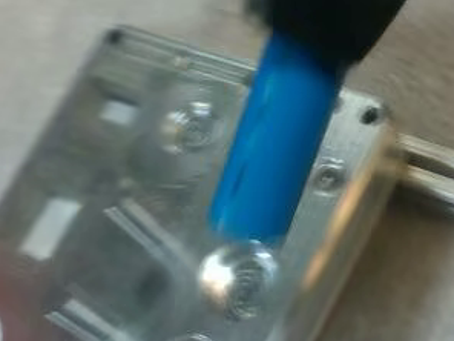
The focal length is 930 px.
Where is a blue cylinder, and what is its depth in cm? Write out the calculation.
Pixel: (295, 91)
Edges: (243, 239), (308, 51)
Size in the image = √((308 − 243)² + (239 − 51)²) = 199 px
Actual size ≈ 3.9 cm
Distance from the camera = focal length × actual size ÷ size in the image = 930 × 3.9 ÷ 199 = 18.2 cm
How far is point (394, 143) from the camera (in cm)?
45.0
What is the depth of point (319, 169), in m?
0.438
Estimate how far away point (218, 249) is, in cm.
43.5
